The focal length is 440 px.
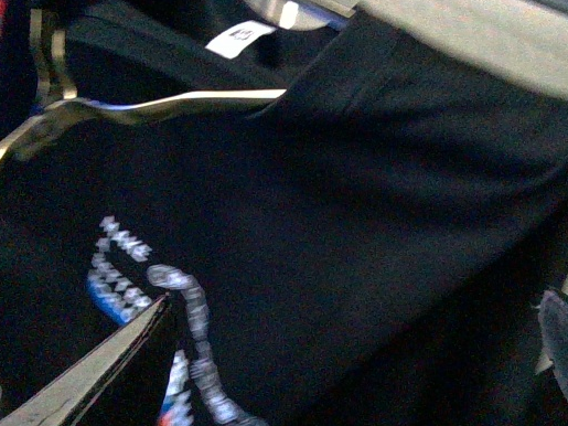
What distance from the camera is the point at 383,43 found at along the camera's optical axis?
0.164 m

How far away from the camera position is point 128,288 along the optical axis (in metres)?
0.356

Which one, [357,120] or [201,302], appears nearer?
[357,120]

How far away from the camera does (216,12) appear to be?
25.3 centimetres

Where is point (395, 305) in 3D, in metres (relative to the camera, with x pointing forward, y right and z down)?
(0.182, 0.047, 0.038)

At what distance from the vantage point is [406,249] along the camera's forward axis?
0.182 meters

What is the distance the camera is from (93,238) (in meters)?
0.370

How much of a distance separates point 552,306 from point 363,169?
0.323 feet

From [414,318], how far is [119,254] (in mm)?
253

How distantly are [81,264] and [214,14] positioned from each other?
24.9cm

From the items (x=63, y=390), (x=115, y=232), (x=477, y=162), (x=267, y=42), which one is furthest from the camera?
(x=115, y=232)

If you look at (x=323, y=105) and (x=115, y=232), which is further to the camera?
(x=115, y=232)

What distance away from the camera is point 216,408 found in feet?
0.959

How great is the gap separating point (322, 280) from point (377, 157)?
6.7 cm

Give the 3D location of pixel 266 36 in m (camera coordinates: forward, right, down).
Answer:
(0.234, -0.009, -0.094)

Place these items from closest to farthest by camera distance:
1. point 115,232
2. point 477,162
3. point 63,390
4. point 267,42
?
point 63,390, point 477,162, point 267,42, point 115,232

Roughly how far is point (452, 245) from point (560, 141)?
0.177 ft

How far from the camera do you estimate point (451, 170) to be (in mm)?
165

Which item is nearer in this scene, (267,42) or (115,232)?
(267,42)

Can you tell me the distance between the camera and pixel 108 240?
35.8cm

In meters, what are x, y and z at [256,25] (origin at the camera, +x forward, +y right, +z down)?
(0.236, -0.015, -0.101)

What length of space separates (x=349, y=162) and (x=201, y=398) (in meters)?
0.207

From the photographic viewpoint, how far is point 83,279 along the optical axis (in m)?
0.396
